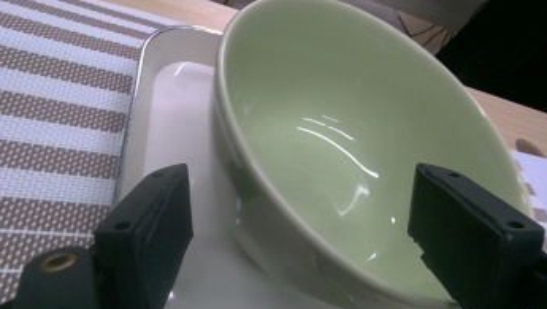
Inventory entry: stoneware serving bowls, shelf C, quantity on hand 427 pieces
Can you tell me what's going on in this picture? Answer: A glossy bowl sits tilted in a pale tray on a table with a striped mat, with two dark gripper fingers at the edges of the view.
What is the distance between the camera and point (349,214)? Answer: 16.4 cm
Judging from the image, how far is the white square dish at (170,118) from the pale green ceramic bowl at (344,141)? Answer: 8.5 cm
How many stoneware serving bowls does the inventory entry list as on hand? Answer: The entry lists 427 pieces on hand.
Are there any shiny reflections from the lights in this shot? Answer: Yes, bright highlights show on the glossy inside surface of the bowl.
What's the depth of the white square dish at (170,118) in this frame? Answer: 15.8 cm
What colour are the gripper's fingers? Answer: Black or very dark grey
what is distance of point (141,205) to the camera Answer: 6.9 cm
